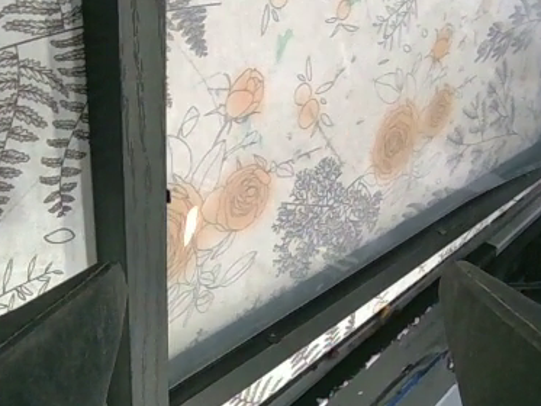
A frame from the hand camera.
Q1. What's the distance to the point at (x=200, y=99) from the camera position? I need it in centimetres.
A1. Approximately 19.8 cm.

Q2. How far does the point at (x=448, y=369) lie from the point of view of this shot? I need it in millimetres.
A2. Approximately 483 mm.

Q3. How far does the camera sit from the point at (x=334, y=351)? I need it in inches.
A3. Approximately 13.3 in.

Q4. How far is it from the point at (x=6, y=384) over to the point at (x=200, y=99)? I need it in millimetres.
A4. Approximately 125 mm.

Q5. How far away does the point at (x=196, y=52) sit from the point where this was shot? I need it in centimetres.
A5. Approximately 19.0 cm.

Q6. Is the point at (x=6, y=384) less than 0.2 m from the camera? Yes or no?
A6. Yes.

